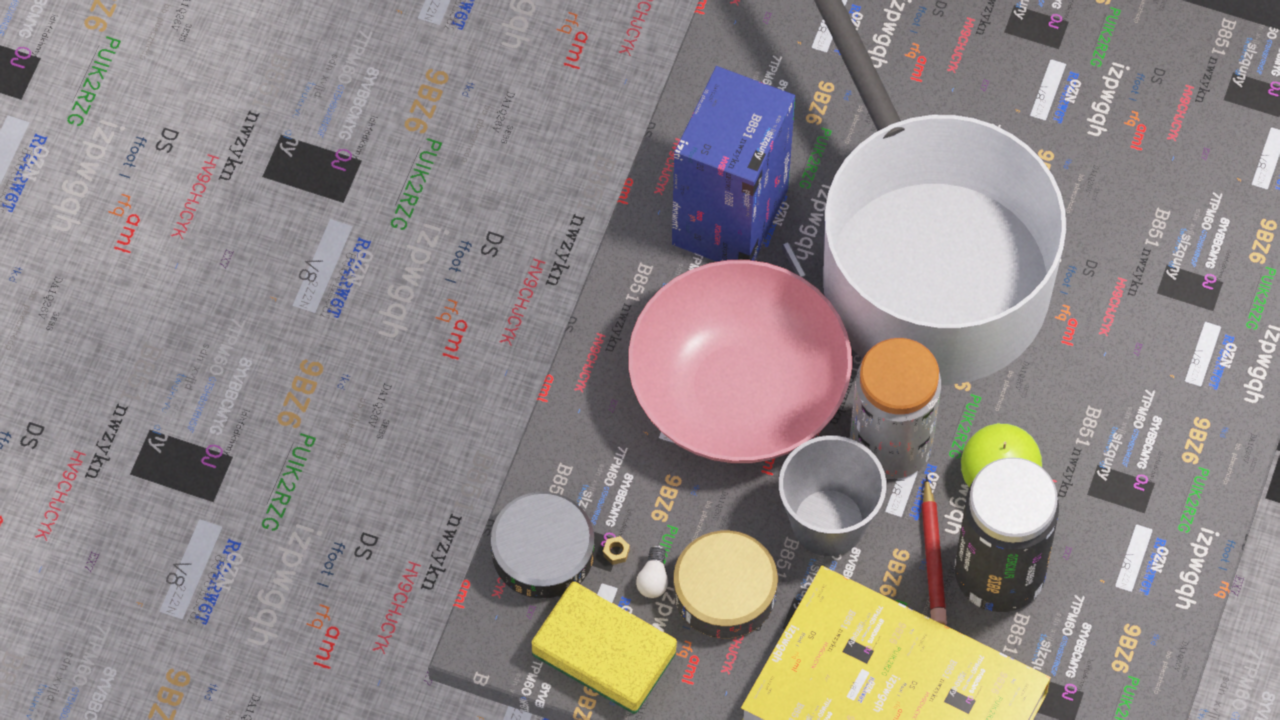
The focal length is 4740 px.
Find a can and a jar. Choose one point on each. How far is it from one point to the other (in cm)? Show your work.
Can: at (542, 544), depth ≈ 389.2 cm
Jar: at (897, 405), depth ≈ 383.5 cm
Gap across the image ≈ 31.1 cm
Depth gap = 389.2 − 383.5 = 5.7 cm
Total distance = √(gap across the image² + depth gap²) = √(31.1² + 5.7²) = 31.6 cm
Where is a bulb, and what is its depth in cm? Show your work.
Pixel: (653, 574)
Edges: (652, 546), (652, 597)
Span in the image = 597 − 546 = 51 px
Real span ≈ 4.4 cm
Distance from the camera = focal length × real span / span in the image = 4740 × 4.4 / 51 = 408.9 cm
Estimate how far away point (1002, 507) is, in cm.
377.8
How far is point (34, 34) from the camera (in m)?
5.058
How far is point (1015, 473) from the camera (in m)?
3.792
